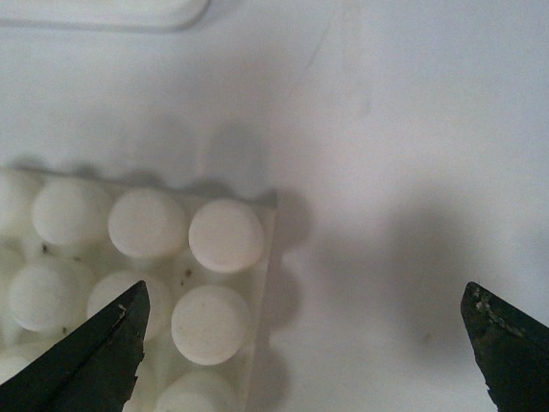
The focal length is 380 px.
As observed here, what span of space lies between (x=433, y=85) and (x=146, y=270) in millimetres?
148

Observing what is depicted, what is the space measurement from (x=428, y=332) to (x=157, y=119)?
0.151 m

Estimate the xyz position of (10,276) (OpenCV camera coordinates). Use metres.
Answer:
(-0.104, 0.027, 0.146)

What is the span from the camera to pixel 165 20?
0.590ft

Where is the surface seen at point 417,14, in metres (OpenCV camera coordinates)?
(0.069, -0.092, 0.183)

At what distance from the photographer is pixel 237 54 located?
0.610ft

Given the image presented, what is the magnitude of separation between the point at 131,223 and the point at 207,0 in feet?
0.394

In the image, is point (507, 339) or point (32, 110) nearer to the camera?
point (507, 339)

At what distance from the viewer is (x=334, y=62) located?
0.181m

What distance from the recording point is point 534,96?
0.556 ft

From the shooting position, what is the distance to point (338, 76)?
0.179 m

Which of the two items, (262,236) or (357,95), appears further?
(357,95)

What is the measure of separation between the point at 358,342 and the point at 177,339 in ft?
0.232

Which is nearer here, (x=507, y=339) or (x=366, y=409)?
(x=507, y=339)

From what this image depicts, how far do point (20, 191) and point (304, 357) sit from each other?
13.4cm

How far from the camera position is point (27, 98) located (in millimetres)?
190

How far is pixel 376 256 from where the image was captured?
0.159 metres

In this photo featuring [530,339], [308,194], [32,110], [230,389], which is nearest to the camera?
[530,339]

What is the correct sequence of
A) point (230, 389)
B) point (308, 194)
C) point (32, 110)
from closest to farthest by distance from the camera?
point (230, 389)
point (308, 194)
point (32, 110)

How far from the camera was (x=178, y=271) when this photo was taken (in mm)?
148

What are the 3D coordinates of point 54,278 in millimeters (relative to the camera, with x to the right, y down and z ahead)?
(-83, 27, 141)

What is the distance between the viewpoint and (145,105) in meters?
0.184

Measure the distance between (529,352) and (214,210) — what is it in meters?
0.105
